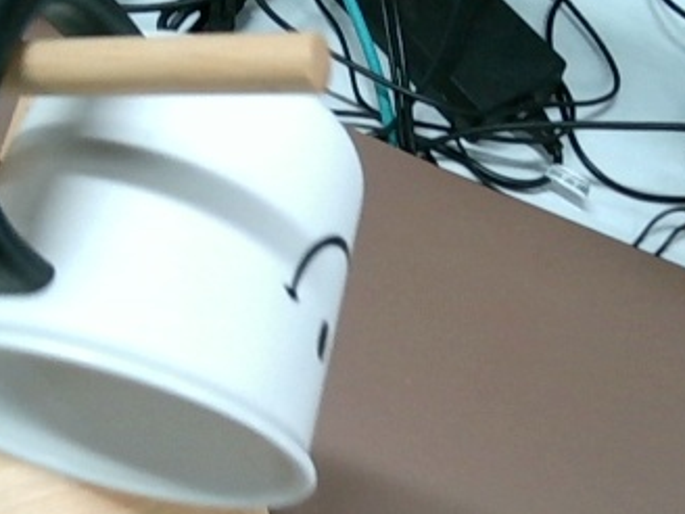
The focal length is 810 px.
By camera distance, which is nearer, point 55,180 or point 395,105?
point 55,180

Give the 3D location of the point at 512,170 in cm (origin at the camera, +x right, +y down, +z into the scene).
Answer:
(11.6, -5.9, 55.6)

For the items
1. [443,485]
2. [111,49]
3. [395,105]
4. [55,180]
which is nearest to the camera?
[111,49]

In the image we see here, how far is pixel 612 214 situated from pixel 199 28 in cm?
31.2

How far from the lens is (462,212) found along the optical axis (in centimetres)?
51.9

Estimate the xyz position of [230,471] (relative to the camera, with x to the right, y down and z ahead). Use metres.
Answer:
(-0.027, 0.052, 0.196)

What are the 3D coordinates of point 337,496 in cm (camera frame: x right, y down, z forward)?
(-0.3, 12.7, 42.3)

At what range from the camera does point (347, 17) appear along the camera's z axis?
0.60 metres

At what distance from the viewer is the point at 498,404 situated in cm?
45.9

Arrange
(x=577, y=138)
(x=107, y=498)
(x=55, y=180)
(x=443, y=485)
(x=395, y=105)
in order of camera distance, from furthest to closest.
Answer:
1. (x=577, y=138)
2. (x=395, y=105)
3. (x=443, y=485)
4. (x=107, y=498)
5. (x=55, y=180)

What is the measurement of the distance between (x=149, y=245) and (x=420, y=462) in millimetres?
311

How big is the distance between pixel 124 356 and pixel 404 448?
311 millimetres

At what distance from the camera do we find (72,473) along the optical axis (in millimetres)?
211

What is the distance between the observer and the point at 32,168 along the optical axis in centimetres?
16.9

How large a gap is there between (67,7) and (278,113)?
48mm

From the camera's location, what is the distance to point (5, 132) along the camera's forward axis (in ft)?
0.61

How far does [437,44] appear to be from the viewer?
0.56 meters

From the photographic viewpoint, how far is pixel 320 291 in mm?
182

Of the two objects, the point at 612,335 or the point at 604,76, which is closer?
the point at 612,335

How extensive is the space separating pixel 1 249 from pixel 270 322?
0.05 metres

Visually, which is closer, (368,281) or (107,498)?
(107,498)

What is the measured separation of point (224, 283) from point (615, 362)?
37.4cm

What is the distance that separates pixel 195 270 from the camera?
0.525ft
